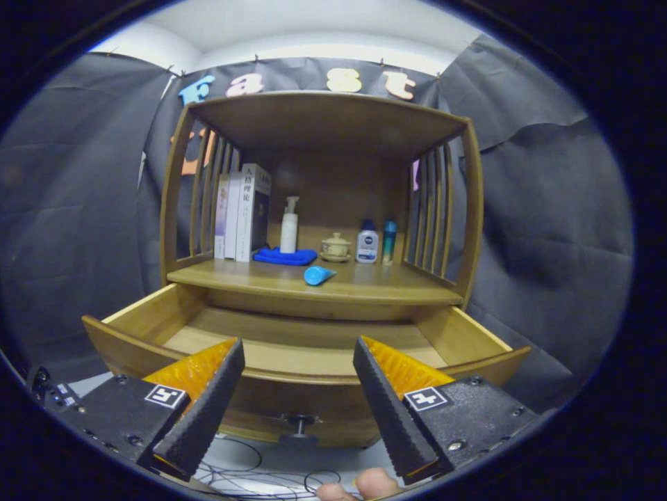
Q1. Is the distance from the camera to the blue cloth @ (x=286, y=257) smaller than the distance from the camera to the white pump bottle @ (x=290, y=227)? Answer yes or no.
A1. yes

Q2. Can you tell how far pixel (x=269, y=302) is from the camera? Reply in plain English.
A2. The z-distance from the camera to pixel (x=269, y=302) is 45.2 centimetres.

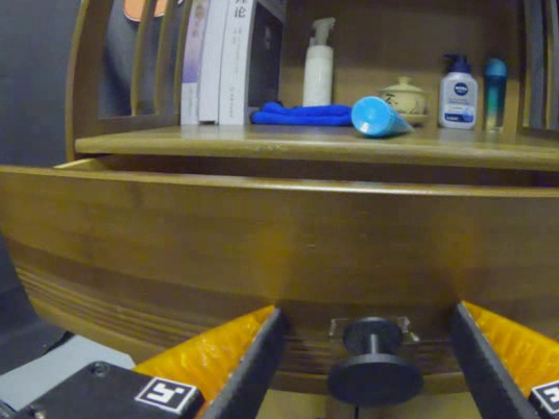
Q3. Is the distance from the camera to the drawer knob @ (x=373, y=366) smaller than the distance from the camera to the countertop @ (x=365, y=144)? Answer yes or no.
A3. yes

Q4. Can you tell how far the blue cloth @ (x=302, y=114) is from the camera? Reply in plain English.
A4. The z-distance from the camera to the blue cloth @ (x=302, y=114) is 40.6 centimetres.

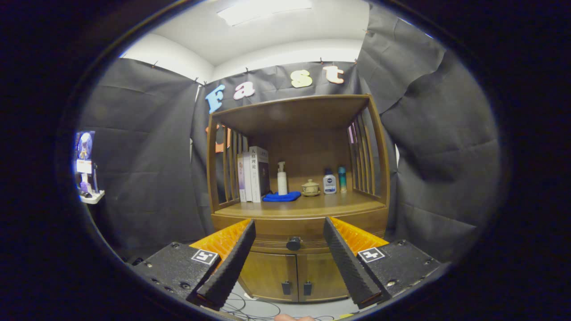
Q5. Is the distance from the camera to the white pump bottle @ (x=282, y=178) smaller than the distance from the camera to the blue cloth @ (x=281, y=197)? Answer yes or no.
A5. no

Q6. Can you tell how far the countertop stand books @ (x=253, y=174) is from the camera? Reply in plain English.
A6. The z-distance from the camera to the countertop stand books @ (x=253, y=174) is 58.6 centimetres.

